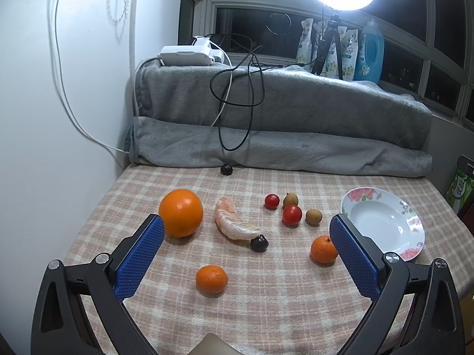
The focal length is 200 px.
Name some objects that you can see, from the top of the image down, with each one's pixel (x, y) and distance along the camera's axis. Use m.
white detergent pouch: [318, 28]; 0.619 m
white detergent pouch: [349, 43]; 0.665 m
white detergent pouch: [304, 50]; 0.705 m
white power adapter: [200, 53]; 0.396 m
blue detergent bottle: [369, 61]; 0.630 m
white detergent pouch: [330, 70]; 0.714 m
dark round fruit: [226, 169]; 0.404 m
red cherry tomato: [271, 201]; 0.327 m
large orange fruit: [181, 211]; 0.245 m
red cherry tomato: [292, 214]; 0.293 m
white floral plate: [379, 215]; 0.311 m
peeled pomelo segment: [229, 223]; 0.267 m
dark round fruit: [260, 244]; 0.254 m
large orange fruit: [323, 251]; 0.228 m
large orange fruit: [210, 279]; 0.187 m

